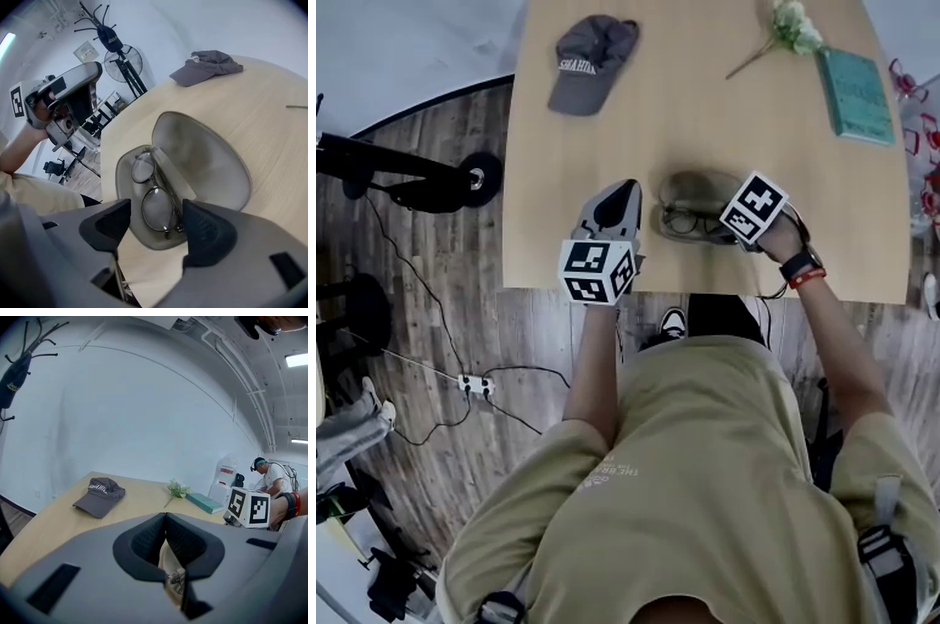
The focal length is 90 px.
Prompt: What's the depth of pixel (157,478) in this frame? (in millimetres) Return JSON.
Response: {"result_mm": 1094}

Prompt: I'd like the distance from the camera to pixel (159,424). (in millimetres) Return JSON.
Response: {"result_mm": 980}

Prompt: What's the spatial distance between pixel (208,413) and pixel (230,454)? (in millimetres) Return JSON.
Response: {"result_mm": 832}

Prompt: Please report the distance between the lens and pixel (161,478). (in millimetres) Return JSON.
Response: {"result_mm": 1112}

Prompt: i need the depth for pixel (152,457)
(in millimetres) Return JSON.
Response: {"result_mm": 1025}

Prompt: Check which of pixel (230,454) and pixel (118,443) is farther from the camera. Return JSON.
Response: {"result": "pixel (230,454)"}

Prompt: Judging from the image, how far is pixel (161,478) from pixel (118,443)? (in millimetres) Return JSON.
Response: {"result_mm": 631}

